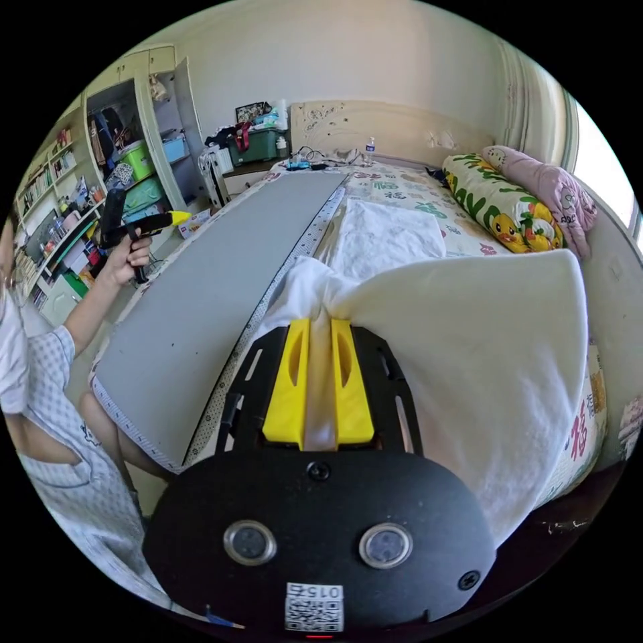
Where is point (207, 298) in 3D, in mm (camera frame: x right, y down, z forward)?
(-301, -77, 437)

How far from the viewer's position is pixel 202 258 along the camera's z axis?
0.552 m

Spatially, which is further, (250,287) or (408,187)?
(408,187)

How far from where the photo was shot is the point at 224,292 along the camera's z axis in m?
0.444

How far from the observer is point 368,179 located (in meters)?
1.012

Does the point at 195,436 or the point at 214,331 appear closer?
the point at 195,436

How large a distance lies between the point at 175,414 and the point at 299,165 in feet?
6.115

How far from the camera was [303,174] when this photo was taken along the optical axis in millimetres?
1139

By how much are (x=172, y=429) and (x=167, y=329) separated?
0.255 meters

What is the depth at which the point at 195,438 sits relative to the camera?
256 millimetres

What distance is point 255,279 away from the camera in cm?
46.3

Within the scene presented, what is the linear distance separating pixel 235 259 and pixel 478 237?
0.990 meters

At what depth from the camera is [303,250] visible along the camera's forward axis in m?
0.548

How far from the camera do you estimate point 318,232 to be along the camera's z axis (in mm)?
603

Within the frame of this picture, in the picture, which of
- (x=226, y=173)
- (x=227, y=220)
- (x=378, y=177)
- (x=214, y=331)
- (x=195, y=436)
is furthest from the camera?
(x=226, y=173)

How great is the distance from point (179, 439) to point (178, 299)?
0.376 meters

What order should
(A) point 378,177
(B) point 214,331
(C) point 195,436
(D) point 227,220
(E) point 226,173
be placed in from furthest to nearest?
(E) point 226,173 → (A) point 378,177 → (D) point 227,220 → (B) point 214,331 → (C) point 195,436

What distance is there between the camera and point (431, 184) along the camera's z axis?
1.038 metres

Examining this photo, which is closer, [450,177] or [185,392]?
[185,392]

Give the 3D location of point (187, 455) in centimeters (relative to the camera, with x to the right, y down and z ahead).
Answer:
(-24.2, 22.4, 23.8)

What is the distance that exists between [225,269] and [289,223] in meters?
0.313

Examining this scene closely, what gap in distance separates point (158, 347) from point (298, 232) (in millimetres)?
551

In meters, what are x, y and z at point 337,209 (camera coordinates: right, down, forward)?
(0.058, -0.500, 0.711)
